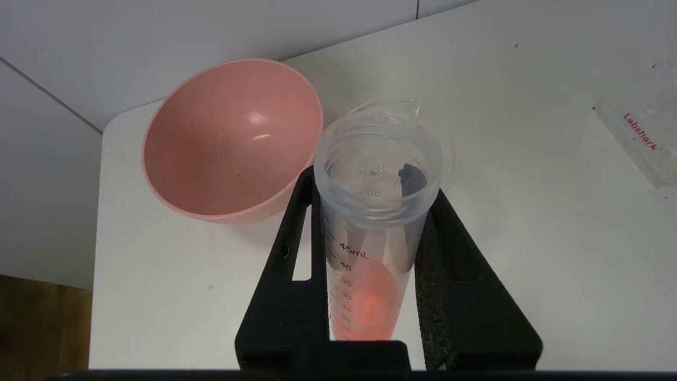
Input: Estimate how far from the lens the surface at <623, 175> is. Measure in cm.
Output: 28.8 cm, roughly.
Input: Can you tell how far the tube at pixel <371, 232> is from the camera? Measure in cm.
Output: 9.5 cm or so.
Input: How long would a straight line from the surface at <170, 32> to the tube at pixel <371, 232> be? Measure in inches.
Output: Roughly 13.3 in.
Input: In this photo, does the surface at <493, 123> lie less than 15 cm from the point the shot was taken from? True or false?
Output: False
